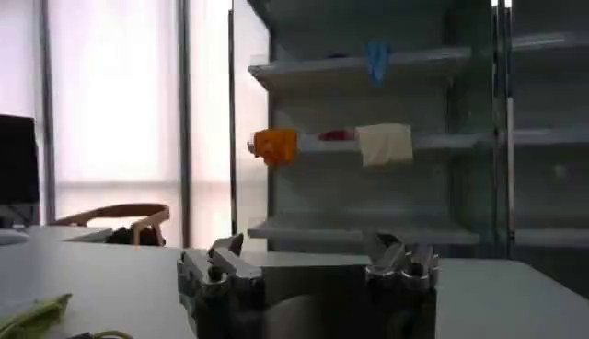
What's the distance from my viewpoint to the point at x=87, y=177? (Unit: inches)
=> 90.0 inches
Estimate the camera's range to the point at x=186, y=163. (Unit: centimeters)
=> 206.0 centimeters
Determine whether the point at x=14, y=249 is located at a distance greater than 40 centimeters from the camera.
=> yep
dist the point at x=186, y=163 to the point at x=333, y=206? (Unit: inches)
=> 42.3 inches
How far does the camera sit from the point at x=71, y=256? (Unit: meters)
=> 0.720 meters
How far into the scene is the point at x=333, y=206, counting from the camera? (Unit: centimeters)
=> 160.4 centimeters
